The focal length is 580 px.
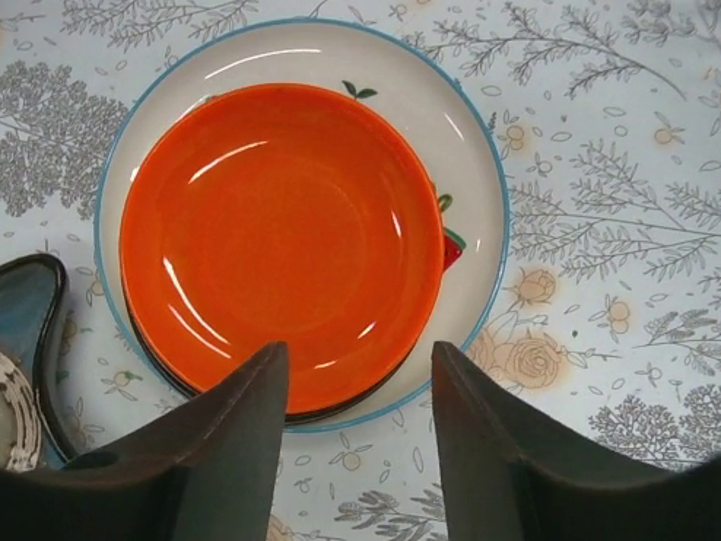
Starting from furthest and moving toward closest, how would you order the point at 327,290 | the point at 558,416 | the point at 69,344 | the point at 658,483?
the point at 69,344
the point at 558,416
the point at 327,290
the point at 658,483

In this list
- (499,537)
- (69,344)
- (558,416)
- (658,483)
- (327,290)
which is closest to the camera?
(658,483)

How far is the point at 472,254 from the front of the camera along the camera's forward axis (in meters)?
0.28

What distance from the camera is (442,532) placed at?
0.29 metres

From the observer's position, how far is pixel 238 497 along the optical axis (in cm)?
9.5

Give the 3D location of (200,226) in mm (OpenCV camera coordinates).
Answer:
(-77, -21, 279)

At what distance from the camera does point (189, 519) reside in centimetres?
6.9

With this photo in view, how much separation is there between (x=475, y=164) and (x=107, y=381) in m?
0.23

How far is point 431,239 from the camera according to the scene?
256 mm

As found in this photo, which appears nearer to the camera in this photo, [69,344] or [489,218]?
[489,218]

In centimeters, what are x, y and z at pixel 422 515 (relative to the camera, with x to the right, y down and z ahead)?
(3.2, 12.7, 29.3)

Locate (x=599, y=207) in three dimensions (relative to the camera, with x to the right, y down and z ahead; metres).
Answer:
(0.127, -0.033, 0.303)

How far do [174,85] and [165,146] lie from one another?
4.7 centimetres

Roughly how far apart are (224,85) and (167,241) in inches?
3.48

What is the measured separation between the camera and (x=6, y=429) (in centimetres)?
30.2

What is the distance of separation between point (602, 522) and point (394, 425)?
25.9 cm

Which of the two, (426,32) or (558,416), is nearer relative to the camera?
(558,416)

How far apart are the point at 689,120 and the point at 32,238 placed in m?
0.37

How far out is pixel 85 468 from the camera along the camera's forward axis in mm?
70

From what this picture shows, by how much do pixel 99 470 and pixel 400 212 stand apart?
0.678 feet

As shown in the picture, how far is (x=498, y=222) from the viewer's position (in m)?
0.28

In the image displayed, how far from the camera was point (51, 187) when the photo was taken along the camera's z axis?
32.3cm

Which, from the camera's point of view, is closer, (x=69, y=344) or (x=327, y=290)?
(x=327, y=290)
